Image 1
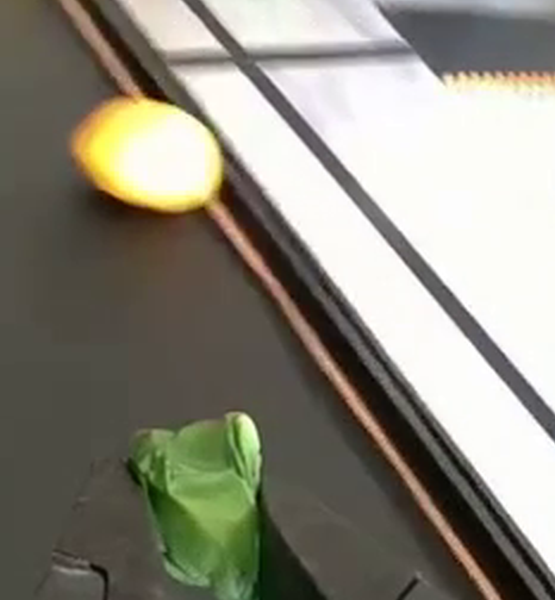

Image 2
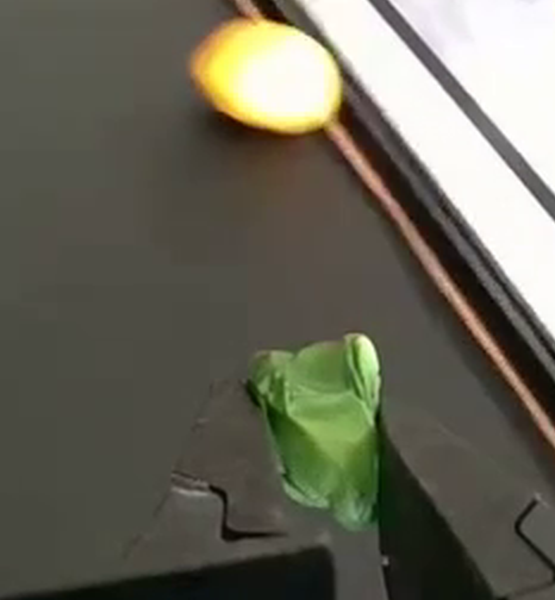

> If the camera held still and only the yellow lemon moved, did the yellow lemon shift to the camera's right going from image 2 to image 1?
No.
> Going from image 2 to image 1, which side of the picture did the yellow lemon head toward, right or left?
Left.
